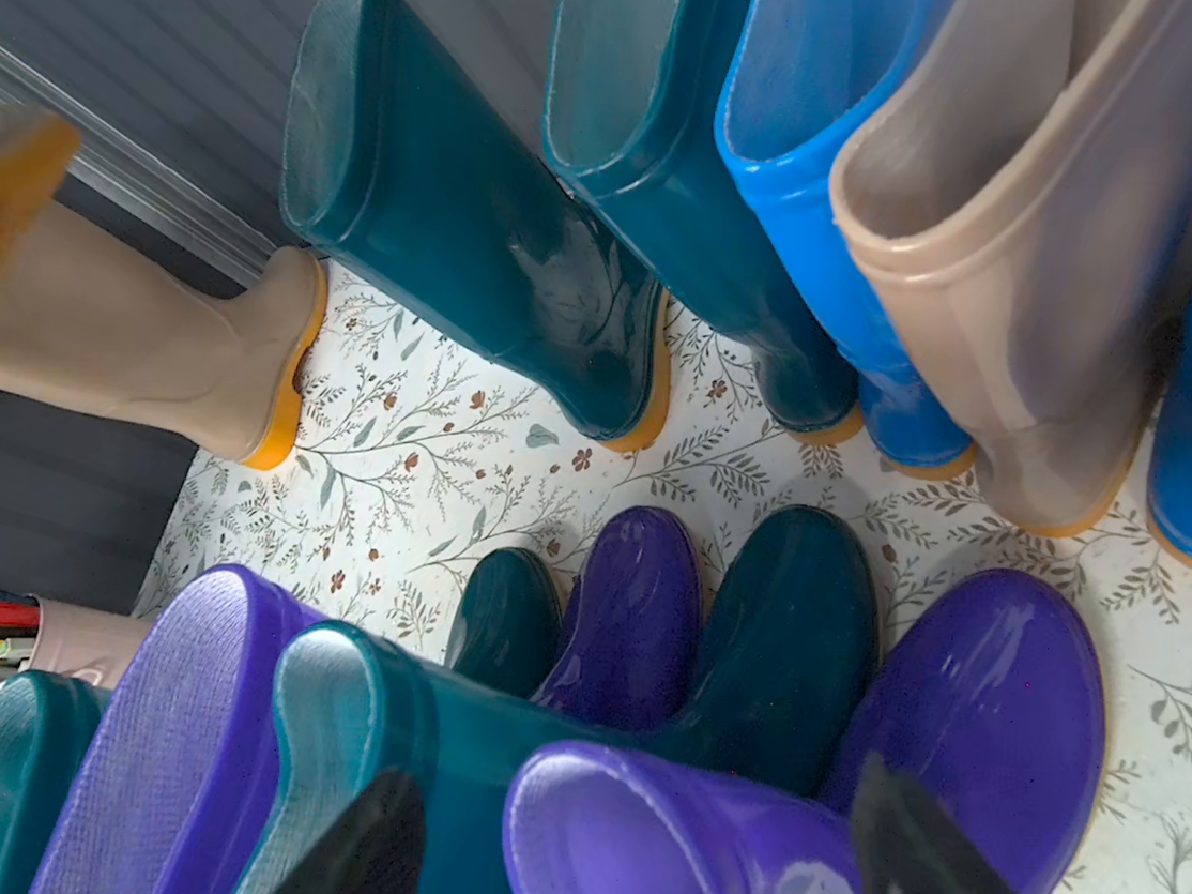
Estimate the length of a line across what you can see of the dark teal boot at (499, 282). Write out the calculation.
True size ≈ 27.5 cm
Edges: (299, 57), (644, 444)
Size in pixels = √((644 − 299)² + (444 − 57)²) = 518 px
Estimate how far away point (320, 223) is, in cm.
27.0
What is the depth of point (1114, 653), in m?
0.32
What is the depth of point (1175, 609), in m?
0.32
